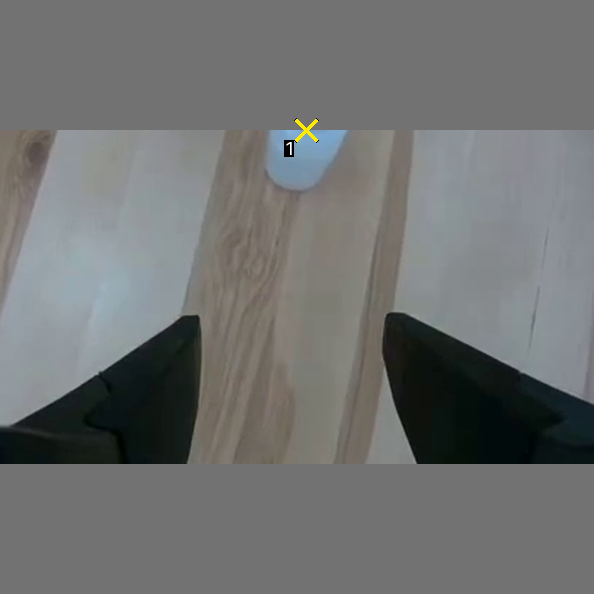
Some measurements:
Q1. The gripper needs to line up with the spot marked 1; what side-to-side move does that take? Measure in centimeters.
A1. right by 1.3

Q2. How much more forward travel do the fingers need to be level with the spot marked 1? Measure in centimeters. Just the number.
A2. 10.3

